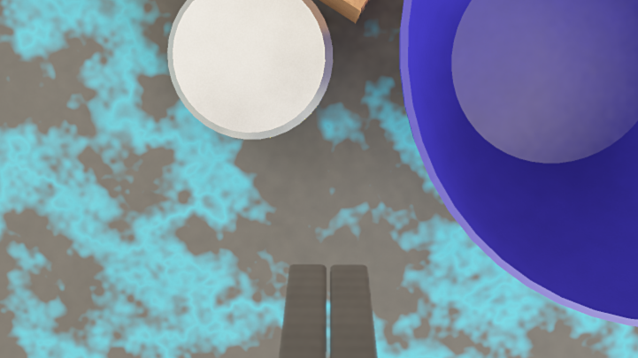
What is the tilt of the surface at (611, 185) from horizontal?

61 degrees

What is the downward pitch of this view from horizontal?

79 degrees

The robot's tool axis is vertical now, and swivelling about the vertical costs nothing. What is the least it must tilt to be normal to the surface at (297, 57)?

0 degrees

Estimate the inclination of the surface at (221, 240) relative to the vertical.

90 degrees

